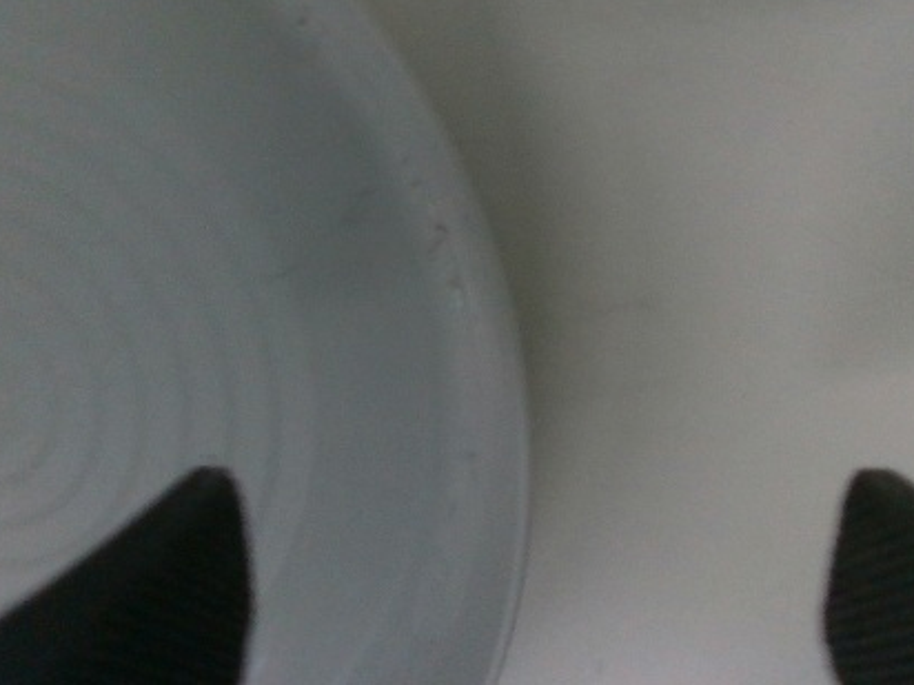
wrist-cam vertical offset from the tool axis to the grey bowl @ (61,331): 0.8 centimeters up
tool tip to the grey bowl @ (61,331) along axis: 4.6 centimeters
the grey bowl @ (61,331) lateral offset from jaws: 7.3 centimeters to the left
